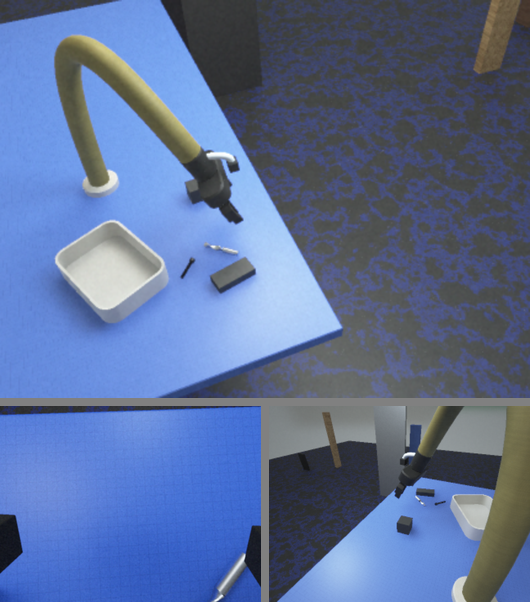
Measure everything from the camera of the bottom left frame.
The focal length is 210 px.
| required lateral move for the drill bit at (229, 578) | right |
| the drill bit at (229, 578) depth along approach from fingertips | 5 centimeters |
